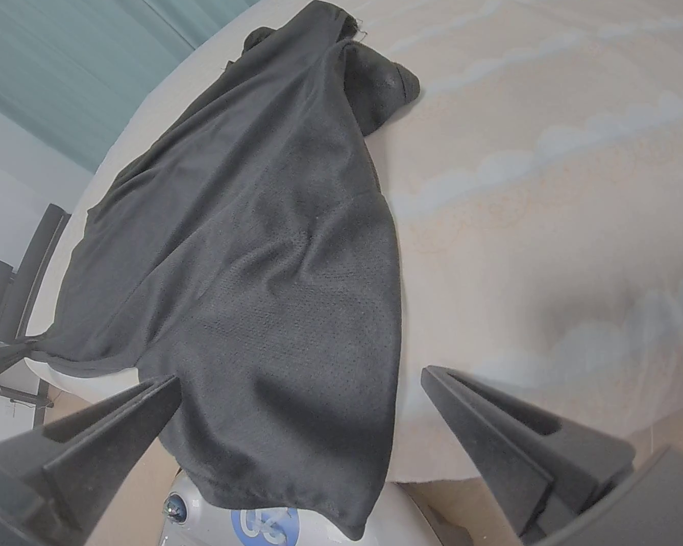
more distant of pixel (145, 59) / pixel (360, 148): pixel (145, 59)
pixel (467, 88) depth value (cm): 12.6
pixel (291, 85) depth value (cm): 19.4
